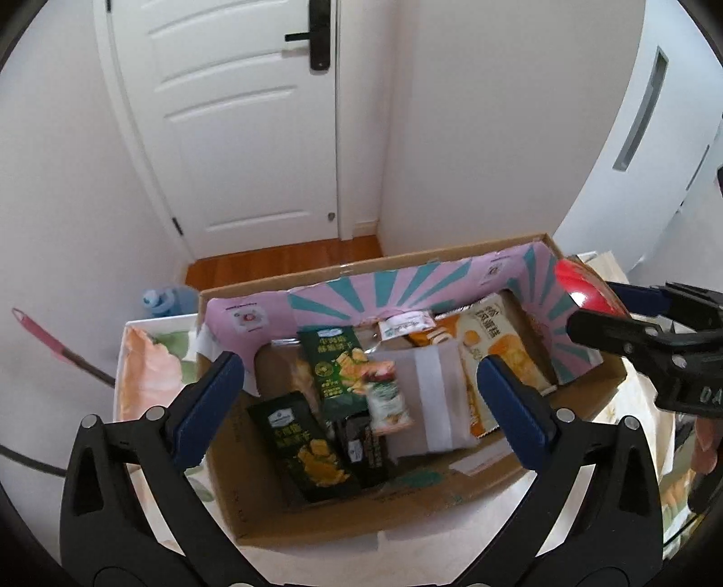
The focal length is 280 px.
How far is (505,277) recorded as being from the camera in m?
0.270

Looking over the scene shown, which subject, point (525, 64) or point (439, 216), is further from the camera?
point (439, 216)

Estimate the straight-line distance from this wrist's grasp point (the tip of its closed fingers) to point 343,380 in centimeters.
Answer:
7.6

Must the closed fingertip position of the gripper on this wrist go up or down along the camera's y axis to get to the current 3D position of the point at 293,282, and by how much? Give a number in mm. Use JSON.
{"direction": "up", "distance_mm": 30}

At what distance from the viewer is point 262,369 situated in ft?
0.767

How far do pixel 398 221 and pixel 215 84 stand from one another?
824 millimetres

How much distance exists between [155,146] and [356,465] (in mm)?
1115

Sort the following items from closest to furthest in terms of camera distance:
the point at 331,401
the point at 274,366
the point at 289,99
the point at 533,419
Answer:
the point at 533,419, the point at 331,401, the point at 274,366, the point at 289,99

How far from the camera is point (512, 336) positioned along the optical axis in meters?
0.220

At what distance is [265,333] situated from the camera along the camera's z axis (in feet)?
0.760

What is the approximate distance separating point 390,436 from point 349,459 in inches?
1.43

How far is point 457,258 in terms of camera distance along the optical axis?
0.216 m

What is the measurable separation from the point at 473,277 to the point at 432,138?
1.722 feet

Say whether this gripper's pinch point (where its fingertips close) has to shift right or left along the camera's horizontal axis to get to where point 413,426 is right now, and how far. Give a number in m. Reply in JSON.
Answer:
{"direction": "right", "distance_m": 0.039}

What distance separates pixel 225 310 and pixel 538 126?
1.418ft

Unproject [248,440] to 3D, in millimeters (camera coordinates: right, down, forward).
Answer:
(-83, 119, 165)

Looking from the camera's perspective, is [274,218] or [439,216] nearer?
[439,216]

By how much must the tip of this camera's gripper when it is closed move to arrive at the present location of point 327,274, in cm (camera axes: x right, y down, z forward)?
(-2.4, -3.6, 6.4)

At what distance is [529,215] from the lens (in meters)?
0.359

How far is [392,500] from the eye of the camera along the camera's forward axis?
0.437 feet

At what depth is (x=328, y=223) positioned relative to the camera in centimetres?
125.6

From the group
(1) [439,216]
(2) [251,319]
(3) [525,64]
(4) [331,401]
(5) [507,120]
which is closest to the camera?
(4) [331,401]

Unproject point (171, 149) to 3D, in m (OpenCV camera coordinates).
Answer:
(-0.695, -0.461, 0.762)

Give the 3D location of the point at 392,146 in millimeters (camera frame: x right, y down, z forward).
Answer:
(111, -468, 929)

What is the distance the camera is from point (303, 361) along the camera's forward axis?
0.233 metres

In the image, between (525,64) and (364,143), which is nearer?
(525,64)

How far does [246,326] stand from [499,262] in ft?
0.763
